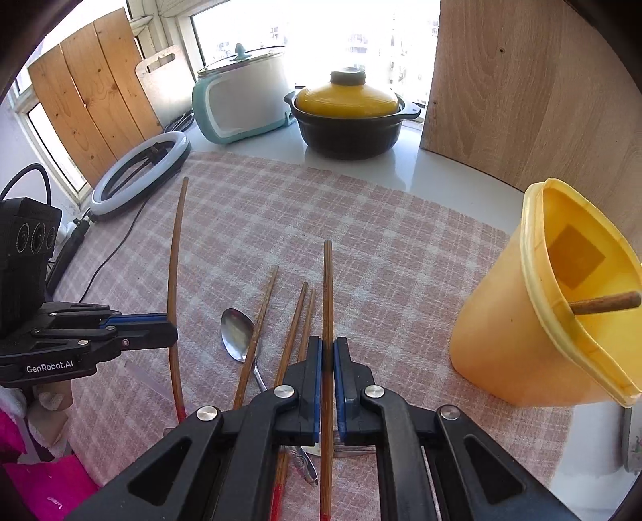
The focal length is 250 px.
Operator: closer to camera: point (300,437) or point (254,205)?
Robot: Point (300,437) is closer.
Operator: Give me the range from the camera to point (517,220).
Robot: It's 25.5 centimeters away.
Operator: does point (399,424) sit closer to the lens than point (381,345) does
(Y/N)
Robot: Y.
Operator: depth from camera for point (134,293)
Robot: Estimated at 24.0 centimeters.
